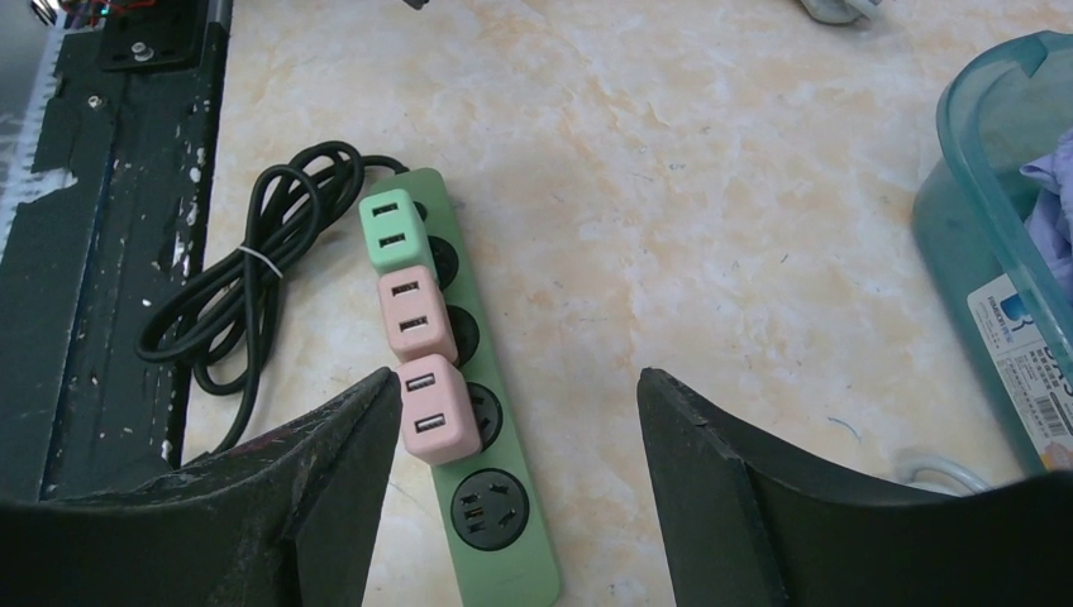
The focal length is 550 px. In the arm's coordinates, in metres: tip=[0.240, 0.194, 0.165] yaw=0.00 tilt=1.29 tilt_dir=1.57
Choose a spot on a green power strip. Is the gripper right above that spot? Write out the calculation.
Green power strip: at (486, 490)
Going straight down, the gripper lands at: (525, 456)
Offset right in the picture ~ -0.018 m
Offset up in the picture ~ -0.016 m
Picture right, in the arm's axes = (cos(yaw), sin(yaw)) = (cos(0.00), sin(0.00)) = (1.000, 0.000)
Picture up, in the arm's axes = (-sin(yaw), cos(yaw)) = (0.000, 1.000)
Move = offset right * picture right + offset up * picture up = -0.018 * (1.000, 0.000) + (-0.016) * (0.000, 1.000) = (-0.018, -0.016) m
Target = tip + move = (0.240, 0.194) + (-0.018, -0.016) = (0.222, 0.178) m
Length of the move = sqrt((-0.018)**2 + (-0.016)**2) = 0.024 m
Lined up (within 0.02 m)? 0.024 >= 0.02, so no
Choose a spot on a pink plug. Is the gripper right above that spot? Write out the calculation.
Pink plug: at (411, 297)
Going straight down, the gripper lands at: (525, 456)
Offset right in the picture ~ -0.051 m
Offset up in the picture ~ 0.062 m
Picture right, in the arm's axes = (cos(yaw), sin(yaw)) = (cos(0.00), sin(0.00)) = (1.000, 0.000)
Picture up, in the arm's axes = (-sin(yaw), cos(yaw)) = (0.000, 1.000)
Move = offset right * picture right + offset up * picture up = -0.051 * (1.000, 0.000) + 0.062 * (0.000, 1.000) = (-0.051, 0.062) m
Target = tip + move = (0.240, 0.194) + (-0.051, 0.062) = (0.189, 0.256) m
Length of the move = sqrt((-0.051)**2 + 0.062**2) = 0.080 m
Lined up (within 0.02 m)? 0.080 >= 0.02, so no
